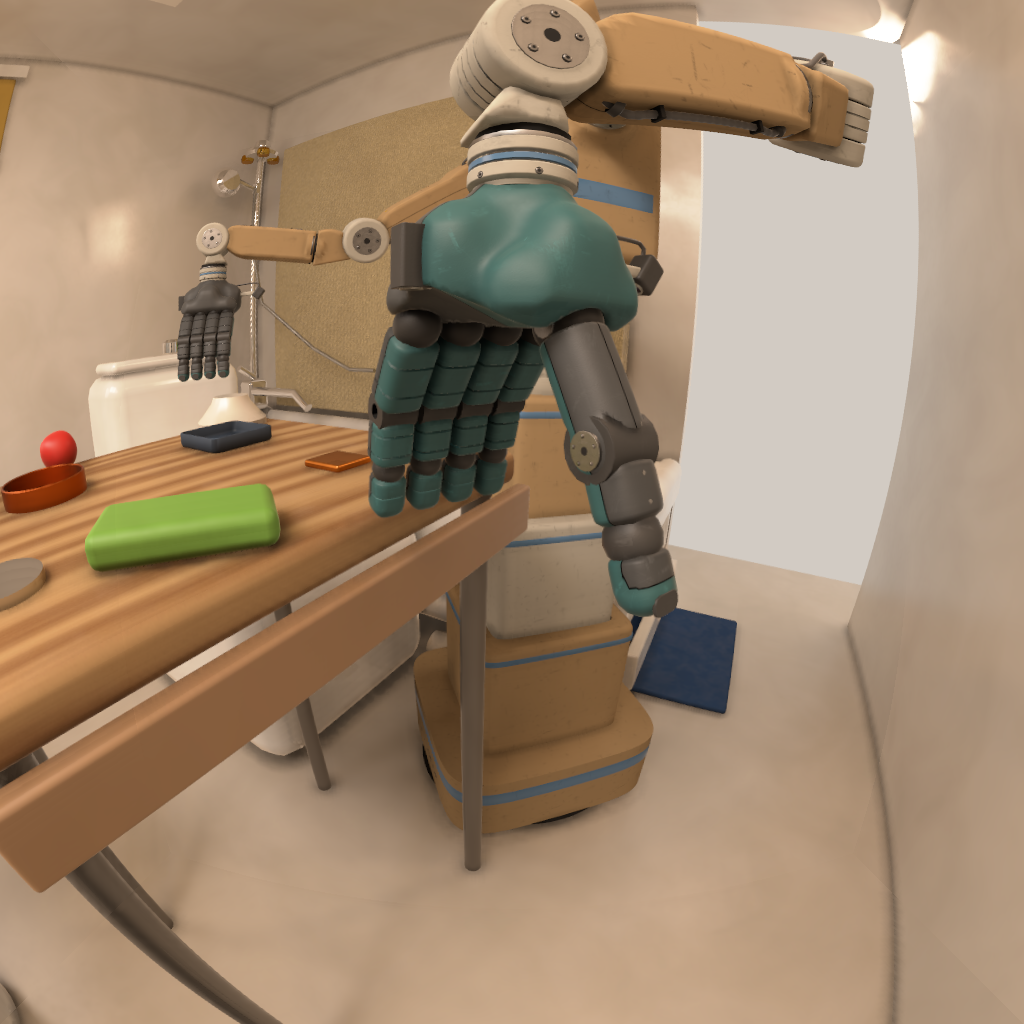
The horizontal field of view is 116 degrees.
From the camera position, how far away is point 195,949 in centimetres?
57.1

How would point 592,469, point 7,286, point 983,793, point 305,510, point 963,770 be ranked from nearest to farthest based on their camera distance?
point 592,469 → point 305,510 → point 983,793 → point 963,770 → point 7,286

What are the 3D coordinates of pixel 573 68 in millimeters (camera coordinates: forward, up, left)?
(184, 223, -31)

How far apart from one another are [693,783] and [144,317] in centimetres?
305.8

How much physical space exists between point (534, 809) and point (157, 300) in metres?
2.816

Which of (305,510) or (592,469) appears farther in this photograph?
(305,510)

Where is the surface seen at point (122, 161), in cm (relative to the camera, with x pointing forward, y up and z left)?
(154.8, 175.4, 194.9)

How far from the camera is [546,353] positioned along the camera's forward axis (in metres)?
0.223

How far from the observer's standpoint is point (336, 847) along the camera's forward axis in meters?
0.894

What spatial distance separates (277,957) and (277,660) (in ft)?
2.844

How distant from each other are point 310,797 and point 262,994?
522 millimetres

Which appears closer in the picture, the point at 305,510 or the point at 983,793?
the point at 305,510

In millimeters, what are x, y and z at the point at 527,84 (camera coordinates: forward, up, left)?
(185, 209, -8)

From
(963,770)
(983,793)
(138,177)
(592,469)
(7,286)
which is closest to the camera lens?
(592,469)

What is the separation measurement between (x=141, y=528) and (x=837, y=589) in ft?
8.749

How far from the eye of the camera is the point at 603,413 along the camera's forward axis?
0.210m

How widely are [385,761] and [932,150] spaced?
2.603m

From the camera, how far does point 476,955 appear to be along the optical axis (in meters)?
0.686

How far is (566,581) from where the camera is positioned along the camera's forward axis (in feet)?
3.050

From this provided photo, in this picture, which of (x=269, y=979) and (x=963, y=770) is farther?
(x=963, y=770)

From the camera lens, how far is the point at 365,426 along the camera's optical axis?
2.412 metres

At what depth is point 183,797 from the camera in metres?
0.922

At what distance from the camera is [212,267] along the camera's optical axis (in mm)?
812
